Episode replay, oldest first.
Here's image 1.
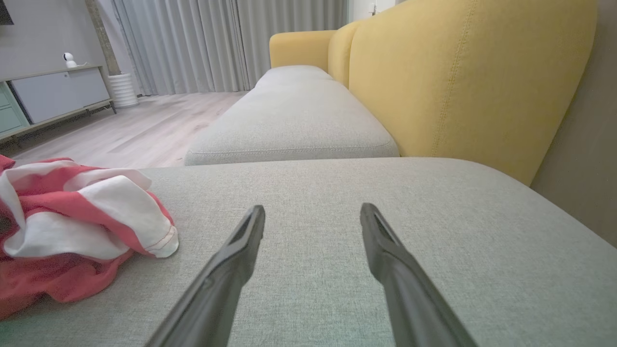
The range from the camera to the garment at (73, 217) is 6.6 in.
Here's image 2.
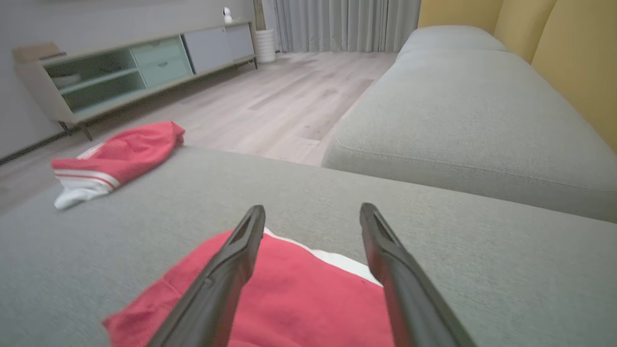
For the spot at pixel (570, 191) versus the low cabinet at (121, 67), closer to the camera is the spot at pixel (570, 191).
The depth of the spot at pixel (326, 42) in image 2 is 131.8 in.
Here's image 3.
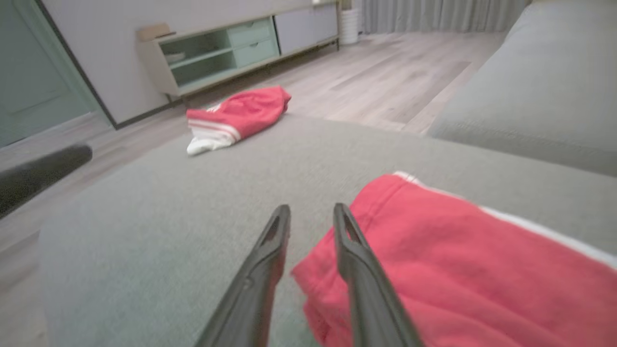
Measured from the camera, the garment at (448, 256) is 5.3 in away.
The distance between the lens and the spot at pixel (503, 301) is 4.5 in.
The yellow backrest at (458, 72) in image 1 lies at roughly 17.9 in from the camera.
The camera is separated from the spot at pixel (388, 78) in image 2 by 31.5 in.
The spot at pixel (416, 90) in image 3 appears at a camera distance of 58.1 in.
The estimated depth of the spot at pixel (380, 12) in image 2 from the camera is 113.2 in.
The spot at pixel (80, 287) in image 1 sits 6.9 in from the camera.
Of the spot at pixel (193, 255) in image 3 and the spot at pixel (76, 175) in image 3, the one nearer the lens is the spot at pixel (193, 255) in image 3.
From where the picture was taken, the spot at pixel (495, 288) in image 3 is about 4.7 in away.
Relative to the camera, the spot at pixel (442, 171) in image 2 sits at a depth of 16.8 in.
